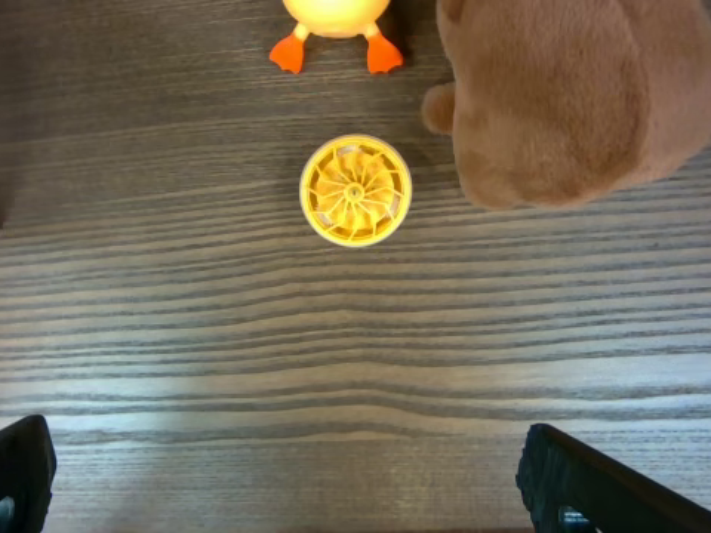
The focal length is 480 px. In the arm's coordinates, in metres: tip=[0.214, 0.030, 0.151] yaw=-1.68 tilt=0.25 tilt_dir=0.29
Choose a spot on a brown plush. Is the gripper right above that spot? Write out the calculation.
Brown plush: at (581, 108)
Spot straight below the gripper: (327, 270)
Error right in the picture: about 0.085 m
Error up in the picture: about 0.072 m
Picture right, in the arm's axes = (cos(yaw), sin(yaw)) = (cos(-1.68), sin(-1.68)) = (-0.109, -0.994)
Picture up, in the arm's axes = (-sin(yaw), cos(yaw)) = (0.994, -0.109)
Move = error right * picture right + error up * picture up = 0.085 * (-0.109, -0.994) + 0.072 * (0.994, -0.109) = (0.062, -0.092) m
Goal = tip + move = (0.214, 0.030) + (0.062, -0.092) = (0.276, -0.062) m
Length of the move = sqrt(0.062^2 + (-0.092)^2) = 0.111 m
Lined up (within 0.02 m)? 0.111 >= 0.02, so no
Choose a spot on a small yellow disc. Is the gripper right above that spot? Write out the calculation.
Small yellow disc: at (356, 175)
Spot straight below the gripper: (327, 270)
Error right in the picture: about 0.014 m
Error up in the picture: about 0.050 m
Picture right, in the arm's axes = (cos(yaw), sin(yaw)) = (cos(-1.68), sin(-1.68)) = (-0.109, -0.994)
Picture up, in the arm's axes = (-sin(yaw), cos(yaw)) = (0.994, -0.109)
Move = error right * picture right + error up * picture up = 0.014 * (-0.109, -0.994) + 0.050 * (0.994, -0.109) = (0.048, -0.019) m
Goal = tip + move = (0.214, 0.030) + (0.048, -0.019) = (0.262, 0.011) m
Length of the move = sqrt(0.048^2 + (-0.019)^2) = 0.052 m
Lined up (within 0.02 m)? 0.052 >= 0.02, so no
